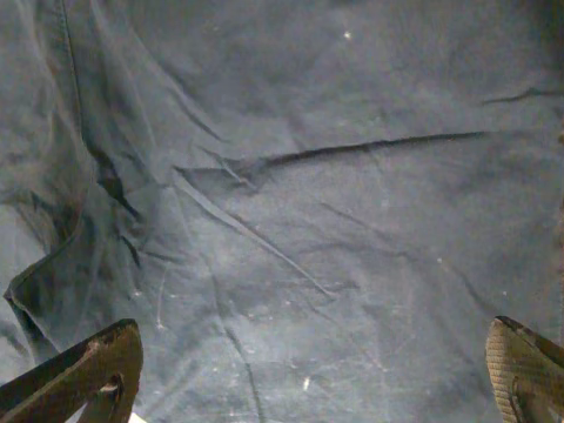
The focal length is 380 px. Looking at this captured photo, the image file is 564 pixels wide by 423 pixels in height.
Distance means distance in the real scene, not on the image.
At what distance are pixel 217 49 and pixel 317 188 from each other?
0.320 feet

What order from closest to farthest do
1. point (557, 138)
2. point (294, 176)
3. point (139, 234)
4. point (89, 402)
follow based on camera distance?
point (89, 402) → point (557, 138) → point (294, 176) → point (139, 234)

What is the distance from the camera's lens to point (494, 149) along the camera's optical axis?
18.5cm

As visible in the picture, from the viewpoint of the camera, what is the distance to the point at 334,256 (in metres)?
0.230

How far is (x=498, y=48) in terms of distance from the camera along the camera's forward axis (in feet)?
0.566

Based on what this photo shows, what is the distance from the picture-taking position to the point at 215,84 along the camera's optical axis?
226 mm

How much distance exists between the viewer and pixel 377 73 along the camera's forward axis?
194 mm

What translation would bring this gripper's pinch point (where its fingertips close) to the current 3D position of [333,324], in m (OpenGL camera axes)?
(0.026, -0.038, -0.148)

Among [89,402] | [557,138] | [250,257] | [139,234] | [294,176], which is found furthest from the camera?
[139,234]

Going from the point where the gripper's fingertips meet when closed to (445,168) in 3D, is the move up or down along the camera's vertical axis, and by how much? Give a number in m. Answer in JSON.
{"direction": "up", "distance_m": 0.057}

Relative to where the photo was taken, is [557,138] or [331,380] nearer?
[557,138]

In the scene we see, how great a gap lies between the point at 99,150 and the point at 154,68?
0.235 ft

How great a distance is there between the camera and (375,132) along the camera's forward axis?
0.203 metres

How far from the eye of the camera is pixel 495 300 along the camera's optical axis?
204 mm

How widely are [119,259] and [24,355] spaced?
15.8 centimetres

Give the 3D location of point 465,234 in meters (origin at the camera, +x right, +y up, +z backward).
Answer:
(0.100, -0.013, -0.200)

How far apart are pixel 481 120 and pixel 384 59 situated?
0.058 meters

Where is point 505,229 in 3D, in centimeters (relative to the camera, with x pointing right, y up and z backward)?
(11.9, -1.0, -19.3)

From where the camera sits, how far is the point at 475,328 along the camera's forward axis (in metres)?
0.212

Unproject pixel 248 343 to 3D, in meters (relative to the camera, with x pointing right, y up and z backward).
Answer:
(-0.023, -0.092, -0.269)

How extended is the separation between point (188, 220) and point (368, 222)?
118 millimetres

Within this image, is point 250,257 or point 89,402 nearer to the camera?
point 89,402

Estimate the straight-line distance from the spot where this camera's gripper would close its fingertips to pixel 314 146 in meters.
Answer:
0.141

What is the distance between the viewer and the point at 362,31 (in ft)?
0.627

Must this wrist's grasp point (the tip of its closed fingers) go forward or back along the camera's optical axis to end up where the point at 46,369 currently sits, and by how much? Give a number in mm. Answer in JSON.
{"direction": "back", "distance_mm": 22}

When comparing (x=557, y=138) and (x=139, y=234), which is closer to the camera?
(x=557, y=138)

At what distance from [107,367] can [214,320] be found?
19.4 cm
